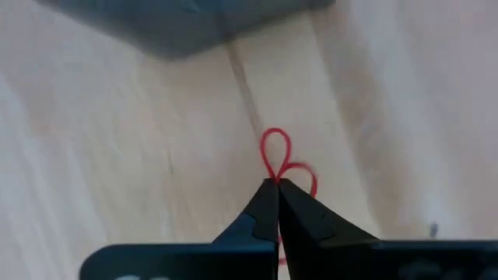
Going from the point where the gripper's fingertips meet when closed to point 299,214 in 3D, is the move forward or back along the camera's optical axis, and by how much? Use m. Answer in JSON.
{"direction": "back", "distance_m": 0.037}

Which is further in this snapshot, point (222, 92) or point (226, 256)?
point (222, 92)

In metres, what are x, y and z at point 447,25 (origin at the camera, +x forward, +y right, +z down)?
(0.134, 0.106, -0.063)

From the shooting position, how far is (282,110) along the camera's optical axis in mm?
133

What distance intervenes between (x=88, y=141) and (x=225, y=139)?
0.234ft

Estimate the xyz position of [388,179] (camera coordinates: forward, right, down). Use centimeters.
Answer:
(13.6, 7.4, 2.0)

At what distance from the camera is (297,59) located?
0.133 metres

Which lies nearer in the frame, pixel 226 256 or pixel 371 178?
pixel 226 256

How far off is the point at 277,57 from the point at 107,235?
12.9 centimetres

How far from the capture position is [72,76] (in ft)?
0.424

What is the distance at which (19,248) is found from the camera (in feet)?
0.427

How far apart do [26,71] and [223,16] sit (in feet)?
0.344

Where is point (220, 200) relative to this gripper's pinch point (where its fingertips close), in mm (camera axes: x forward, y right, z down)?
(24, -26, 12)

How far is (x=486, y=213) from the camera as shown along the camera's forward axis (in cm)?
13.8

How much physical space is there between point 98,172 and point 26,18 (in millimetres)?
87

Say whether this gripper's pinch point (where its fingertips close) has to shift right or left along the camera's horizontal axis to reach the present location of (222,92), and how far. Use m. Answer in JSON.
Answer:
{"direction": "left", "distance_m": 0.025}

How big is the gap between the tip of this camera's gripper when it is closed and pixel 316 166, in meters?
0.035

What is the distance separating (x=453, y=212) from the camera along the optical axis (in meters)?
0.137

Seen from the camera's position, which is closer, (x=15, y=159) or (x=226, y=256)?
(x=226, y=256)

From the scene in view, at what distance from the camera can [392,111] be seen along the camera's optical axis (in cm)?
13.5

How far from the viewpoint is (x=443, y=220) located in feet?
0.449

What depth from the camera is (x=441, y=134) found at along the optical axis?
5.35 inches

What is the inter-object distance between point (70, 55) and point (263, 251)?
0.482ft

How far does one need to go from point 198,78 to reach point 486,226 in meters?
0.177

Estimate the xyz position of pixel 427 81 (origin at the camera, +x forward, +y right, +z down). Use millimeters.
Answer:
(135, 95, -33)
